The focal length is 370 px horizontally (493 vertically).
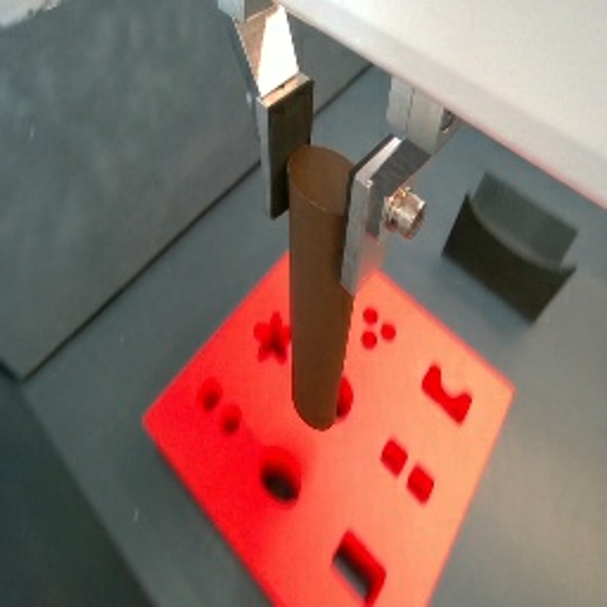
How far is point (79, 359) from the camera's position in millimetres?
377

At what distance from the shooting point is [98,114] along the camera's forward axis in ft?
1.26

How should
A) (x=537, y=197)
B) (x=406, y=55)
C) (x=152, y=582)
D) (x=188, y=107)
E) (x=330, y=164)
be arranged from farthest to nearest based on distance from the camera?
(x=537, y=197) > (x=188, y=107) > (x=152, y=582) > (x=330, y=164) > (x=406, y=55)

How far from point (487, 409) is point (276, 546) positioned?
199 mm

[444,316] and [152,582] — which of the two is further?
[444,316]

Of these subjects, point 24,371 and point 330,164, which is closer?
point 330,164

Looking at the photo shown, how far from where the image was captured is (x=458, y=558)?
31.3 centimetres

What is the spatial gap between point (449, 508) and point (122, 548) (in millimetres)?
265

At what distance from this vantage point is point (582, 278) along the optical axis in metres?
0.45

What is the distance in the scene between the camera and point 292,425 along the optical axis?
306 millimetres

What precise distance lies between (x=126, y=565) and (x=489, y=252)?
0.42 m

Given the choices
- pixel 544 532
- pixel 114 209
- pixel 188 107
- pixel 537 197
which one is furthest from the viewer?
pixel 537 197

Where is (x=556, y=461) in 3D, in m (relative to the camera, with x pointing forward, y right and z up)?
(0.353, 0.250, -0.112)

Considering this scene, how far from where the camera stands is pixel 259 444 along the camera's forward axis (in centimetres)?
29.8

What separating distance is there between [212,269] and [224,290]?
2.8 centimetres

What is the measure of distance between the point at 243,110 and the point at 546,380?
432mm

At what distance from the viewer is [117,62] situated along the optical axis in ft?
1.29

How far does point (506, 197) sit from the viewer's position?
475 mm

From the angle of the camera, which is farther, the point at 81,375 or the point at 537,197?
the point at 537,197

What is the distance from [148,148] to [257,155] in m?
0.15

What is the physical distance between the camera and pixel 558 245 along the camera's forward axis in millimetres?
449

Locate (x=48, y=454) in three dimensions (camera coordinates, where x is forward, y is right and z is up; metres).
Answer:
(0.321, -0.216, -0.097)

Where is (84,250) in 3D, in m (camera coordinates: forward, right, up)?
(0.385, -0.222, 0.044)
